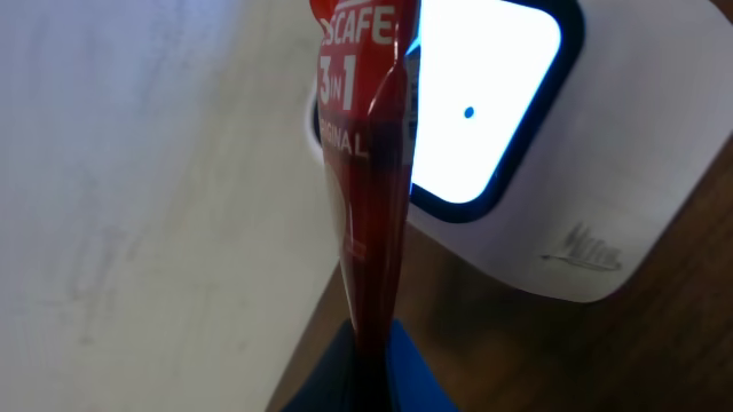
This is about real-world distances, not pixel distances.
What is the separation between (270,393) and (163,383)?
0.097m

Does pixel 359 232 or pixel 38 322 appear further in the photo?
pixel 38 322

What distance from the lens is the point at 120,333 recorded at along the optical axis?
225mm

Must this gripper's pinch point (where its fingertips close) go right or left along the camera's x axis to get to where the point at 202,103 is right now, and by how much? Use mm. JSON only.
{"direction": "left", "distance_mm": 82}

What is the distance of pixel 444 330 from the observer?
0.196 meters

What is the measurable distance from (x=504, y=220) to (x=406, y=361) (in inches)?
2.31

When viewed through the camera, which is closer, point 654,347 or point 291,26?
point 654,347

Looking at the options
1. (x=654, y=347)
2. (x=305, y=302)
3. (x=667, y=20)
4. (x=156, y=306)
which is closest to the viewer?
(x=667, y=20)

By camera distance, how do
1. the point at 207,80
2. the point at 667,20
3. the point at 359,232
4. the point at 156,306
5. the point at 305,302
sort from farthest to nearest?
the point at 305,302
the point at 156,306
the point at 207,80
the point at 667,20
the point at 359,232

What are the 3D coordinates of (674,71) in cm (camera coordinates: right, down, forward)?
(8.2, -3.7, 10.0)

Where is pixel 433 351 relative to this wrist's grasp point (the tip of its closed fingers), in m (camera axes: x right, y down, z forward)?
(0.035, 0.044, 0.103)

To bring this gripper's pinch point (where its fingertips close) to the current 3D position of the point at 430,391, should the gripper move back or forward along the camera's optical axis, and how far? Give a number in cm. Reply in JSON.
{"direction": "back", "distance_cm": 3.6}

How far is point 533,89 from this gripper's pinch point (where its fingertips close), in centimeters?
8.3

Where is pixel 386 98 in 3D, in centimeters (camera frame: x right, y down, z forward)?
(0.3, -1.8, 6.3)

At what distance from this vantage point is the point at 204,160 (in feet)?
0.651

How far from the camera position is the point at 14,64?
0.146 m

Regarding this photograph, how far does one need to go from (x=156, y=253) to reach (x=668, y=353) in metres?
0.239

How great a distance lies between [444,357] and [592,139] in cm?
13.4

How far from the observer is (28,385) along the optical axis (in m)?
0.214

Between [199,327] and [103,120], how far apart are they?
0.148m

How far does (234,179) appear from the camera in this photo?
211mm

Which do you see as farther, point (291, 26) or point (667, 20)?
point (291, 26)

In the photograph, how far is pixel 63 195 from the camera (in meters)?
0.175

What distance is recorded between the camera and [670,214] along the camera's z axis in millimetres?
128

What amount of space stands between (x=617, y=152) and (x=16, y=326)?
11.18 inches

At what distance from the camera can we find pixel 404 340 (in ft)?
0.260

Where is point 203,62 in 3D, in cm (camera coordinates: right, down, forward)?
(-7.9, -6.9, 17.6)
